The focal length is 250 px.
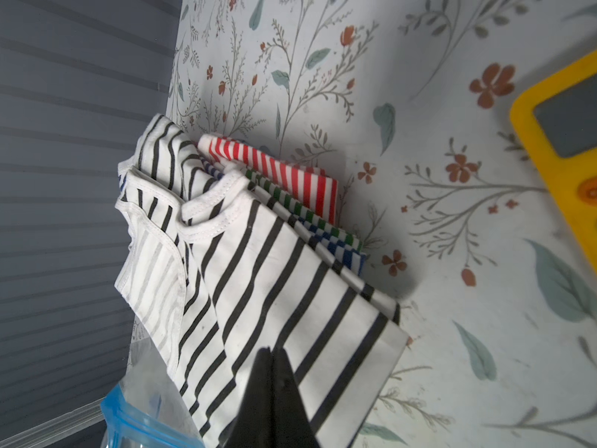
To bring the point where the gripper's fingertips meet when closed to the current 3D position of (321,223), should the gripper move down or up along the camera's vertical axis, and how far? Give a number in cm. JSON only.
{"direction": "up", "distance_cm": 5.0}

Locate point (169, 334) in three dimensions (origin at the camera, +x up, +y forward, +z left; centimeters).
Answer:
(-9.5, 22.3, 12.0)

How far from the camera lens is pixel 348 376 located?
0.13 m

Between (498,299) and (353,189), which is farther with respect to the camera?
(353,189)

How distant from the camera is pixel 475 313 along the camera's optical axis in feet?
0.43

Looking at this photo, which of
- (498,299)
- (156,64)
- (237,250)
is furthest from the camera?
(156,64)

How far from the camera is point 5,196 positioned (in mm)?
365

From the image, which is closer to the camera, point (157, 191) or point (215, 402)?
point (215, 402)

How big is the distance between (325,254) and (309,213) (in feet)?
0.10

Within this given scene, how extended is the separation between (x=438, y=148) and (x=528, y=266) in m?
0.06

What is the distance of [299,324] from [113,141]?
0.48 meters

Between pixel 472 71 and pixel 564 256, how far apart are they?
0.278ft

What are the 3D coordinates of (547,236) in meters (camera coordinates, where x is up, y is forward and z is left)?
(-0.005, 0.114, -0.102)

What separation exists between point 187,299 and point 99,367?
77.7cm

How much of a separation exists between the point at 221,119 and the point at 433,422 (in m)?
0.31

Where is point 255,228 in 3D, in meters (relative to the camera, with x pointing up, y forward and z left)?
(-0.003, 0.156, 0.028)

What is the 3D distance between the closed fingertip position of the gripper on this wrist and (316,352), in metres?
0.05

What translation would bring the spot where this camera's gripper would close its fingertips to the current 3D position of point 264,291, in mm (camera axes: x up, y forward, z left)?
(11, 58, 13)

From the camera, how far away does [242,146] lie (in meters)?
0.19

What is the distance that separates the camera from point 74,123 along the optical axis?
1.229 ft

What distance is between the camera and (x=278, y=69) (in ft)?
0.71

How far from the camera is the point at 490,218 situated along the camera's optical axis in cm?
12.6

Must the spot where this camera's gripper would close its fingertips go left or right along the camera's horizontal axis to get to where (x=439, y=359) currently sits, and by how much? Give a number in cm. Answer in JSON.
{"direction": "right", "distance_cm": 8.3}

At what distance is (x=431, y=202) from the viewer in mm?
142

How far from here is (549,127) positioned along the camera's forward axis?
9.9cm

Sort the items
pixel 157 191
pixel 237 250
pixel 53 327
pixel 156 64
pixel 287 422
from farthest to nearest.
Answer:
1. pixel 53 327
2. pixel 156 64
3. pixel 157 191
4. pixel 237 250
5. pixel 287 422

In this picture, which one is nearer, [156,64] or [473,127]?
[473,127]
